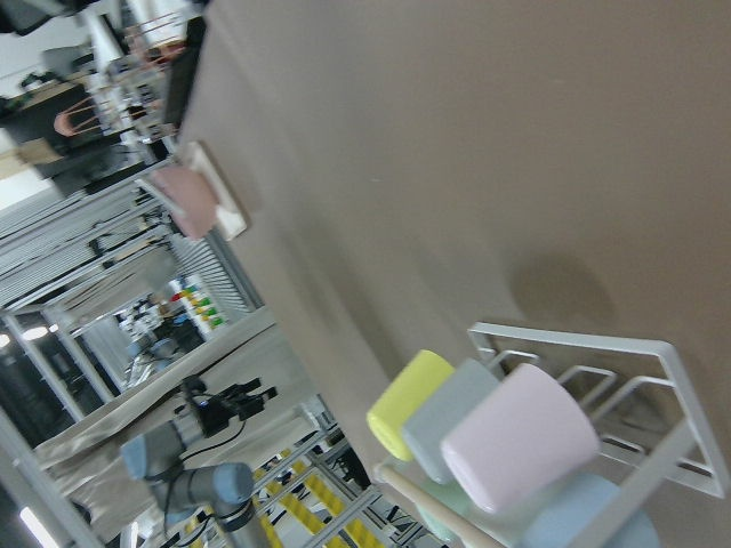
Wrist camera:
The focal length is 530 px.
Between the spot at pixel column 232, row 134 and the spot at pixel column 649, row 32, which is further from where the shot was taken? The spot at pixel column 232, row 134
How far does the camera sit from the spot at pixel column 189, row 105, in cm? 121.8 cm
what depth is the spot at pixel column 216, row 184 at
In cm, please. 111.7 cm
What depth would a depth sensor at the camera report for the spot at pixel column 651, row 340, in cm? 39.7 cm
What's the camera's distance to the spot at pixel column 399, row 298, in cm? 73.2 cm
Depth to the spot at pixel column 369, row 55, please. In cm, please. 53.4 cm
